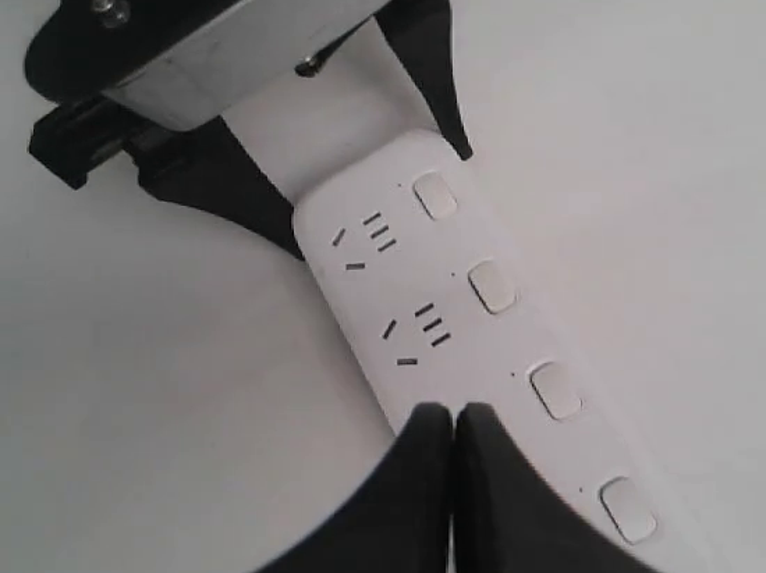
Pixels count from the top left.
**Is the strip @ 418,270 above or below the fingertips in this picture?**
above

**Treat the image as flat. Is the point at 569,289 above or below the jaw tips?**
above

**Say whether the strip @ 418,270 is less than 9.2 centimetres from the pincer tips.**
no

